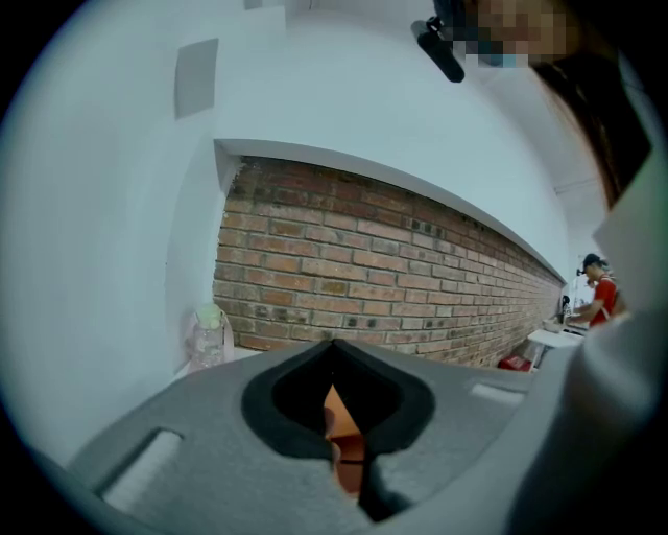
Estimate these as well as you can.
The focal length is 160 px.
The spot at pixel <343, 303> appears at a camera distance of 21.7 inches.
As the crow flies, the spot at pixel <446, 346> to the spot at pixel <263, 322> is 33.7 inches.
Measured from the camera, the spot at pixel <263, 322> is 19.7 inches away.
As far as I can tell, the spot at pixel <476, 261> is 26.8 inches from the camera.
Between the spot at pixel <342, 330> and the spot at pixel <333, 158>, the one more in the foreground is the spot at pixel <333, 158>.
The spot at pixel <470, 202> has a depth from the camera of 19.2 inches.
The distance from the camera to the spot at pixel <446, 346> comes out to 25.6 inches.
